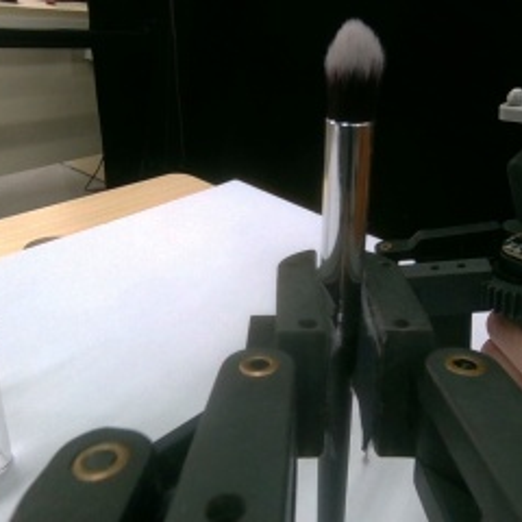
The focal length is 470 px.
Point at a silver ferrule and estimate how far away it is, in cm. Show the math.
Position in the image: (349, 135)
Endpoints: (337, 298), (350, 125)
Size in the image = √((350 − 337)² + (298 − 125)²) = 173 px
Actual size ≈ 3.1 cm
Depth = focal length × actual size / size in the image = 470 × 3.1 / 173 = 8.4 cm
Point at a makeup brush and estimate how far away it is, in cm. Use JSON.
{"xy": [355, 59], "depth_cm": 7.4}
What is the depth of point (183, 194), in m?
0.60
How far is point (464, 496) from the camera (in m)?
0.07
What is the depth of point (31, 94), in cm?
147.0
